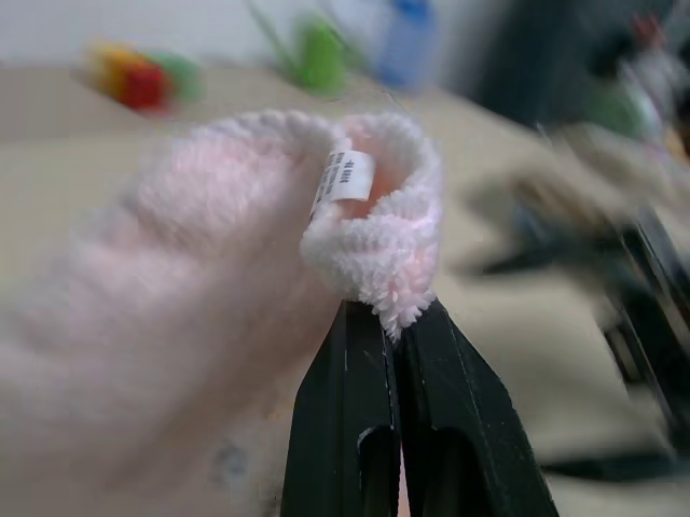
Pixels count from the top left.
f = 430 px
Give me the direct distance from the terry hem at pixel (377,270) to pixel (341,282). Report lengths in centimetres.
about 0.7 cm
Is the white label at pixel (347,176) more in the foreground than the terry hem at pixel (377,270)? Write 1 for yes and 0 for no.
0
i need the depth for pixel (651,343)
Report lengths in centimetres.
about 15.8 cm
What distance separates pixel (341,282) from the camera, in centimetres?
about 7.6 cm
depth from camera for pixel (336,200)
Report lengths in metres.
about 0.097 m
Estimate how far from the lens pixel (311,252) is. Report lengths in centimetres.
about 8.5 cm
